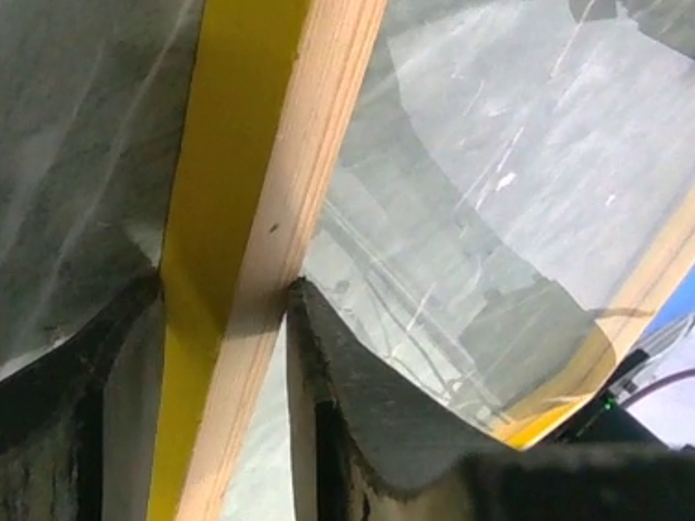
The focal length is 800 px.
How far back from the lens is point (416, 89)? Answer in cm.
16.9cm

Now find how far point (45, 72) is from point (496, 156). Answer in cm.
14.7cm

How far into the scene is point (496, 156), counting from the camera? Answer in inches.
8.8in

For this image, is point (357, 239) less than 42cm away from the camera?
Yes

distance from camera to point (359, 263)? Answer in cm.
20.7cm

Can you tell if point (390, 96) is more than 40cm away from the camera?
No

